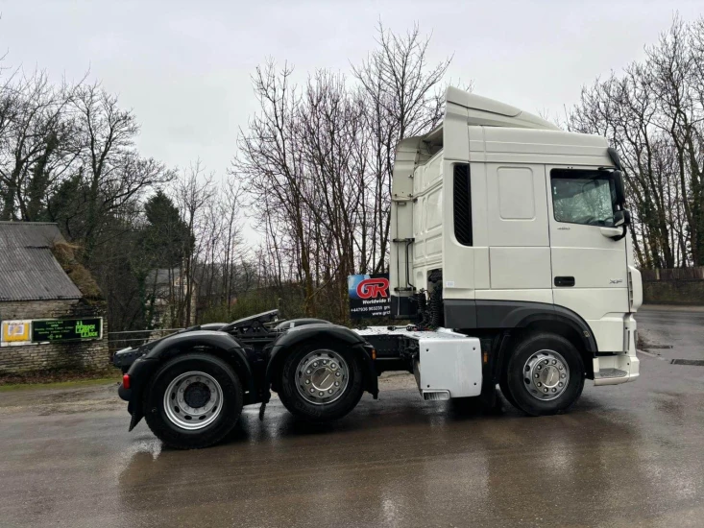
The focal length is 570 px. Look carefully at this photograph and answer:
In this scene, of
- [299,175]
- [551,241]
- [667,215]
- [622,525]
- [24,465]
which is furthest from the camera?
[667,215]

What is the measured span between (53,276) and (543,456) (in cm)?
1543

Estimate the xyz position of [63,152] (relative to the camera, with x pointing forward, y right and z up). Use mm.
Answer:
(30625, -15401, 5981)

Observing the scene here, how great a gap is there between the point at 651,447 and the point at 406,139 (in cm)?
518

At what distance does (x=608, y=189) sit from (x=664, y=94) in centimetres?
3367

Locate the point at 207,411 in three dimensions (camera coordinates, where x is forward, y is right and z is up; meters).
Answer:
(6.10, -1.53, -1.57)

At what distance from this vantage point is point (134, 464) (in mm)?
5555

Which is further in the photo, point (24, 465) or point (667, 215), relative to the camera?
point (667, 215)

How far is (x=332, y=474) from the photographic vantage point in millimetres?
5020

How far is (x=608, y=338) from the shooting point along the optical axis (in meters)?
6.94

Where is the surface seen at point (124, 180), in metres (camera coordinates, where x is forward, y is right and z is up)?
(33.31, -13.23, 4.89)

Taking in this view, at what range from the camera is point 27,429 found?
24.1ft

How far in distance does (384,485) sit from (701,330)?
1728cm

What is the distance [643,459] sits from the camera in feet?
16.8

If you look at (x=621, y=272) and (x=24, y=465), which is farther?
(x=621, y=272)

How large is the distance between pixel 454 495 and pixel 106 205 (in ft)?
104

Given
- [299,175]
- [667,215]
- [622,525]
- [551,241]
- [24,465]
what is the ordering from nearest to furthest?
[622,525] < [24,465] < [551,241] < [299,175] < [667,215]

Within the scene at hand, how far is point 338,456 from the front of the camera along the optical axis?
18.2 feet

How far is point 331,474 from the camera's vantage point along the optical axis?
5.02 meters

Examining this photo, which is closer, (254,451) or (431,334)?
(254,451)

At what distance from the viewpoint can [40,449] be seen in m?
6.24

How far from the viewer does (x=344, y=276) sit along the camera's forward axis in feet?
56.9

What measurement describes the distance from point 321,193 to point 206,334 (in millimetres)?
11745
